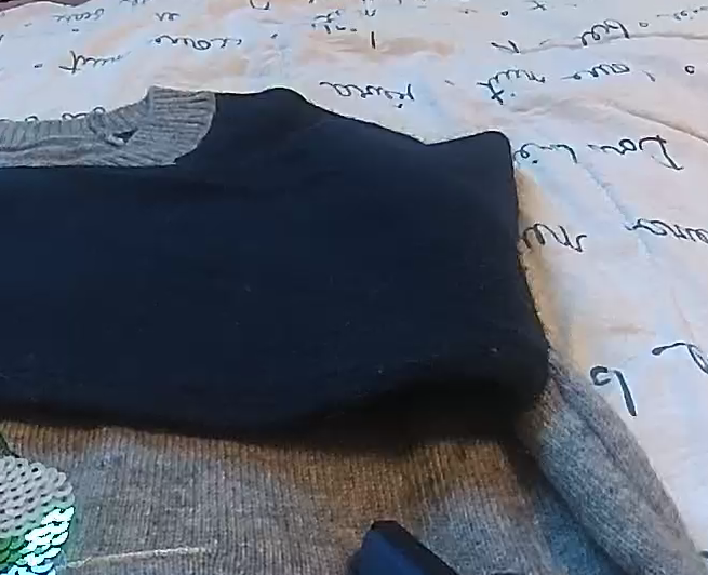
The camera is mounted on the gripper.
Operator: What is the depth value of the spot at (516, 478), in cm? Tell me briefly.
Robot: The spot at (516, 478) lies at roughly 15.7cm from the camera.
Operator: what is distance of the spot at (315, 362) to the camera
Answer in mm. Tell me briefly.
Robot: From the lens, the spot at (315, 362) is about 176mm away.
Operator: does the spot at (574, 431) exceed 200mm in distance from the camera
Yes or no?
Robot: No.
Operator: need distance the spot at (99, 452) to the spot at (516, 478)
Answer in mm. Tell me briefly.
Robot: The actual distance between the spot at (99, 452) and the spot at (516, 478) is close to 86mm.
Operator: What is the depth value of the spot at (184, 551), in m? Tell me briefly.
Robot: In camera coordinates, the spot at (184, 551) has a depth of 0.139m.
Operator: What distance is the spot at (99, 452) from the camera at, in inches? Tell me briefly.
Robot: The spot at (99, 452) appears at a camera distance of 6.3in.
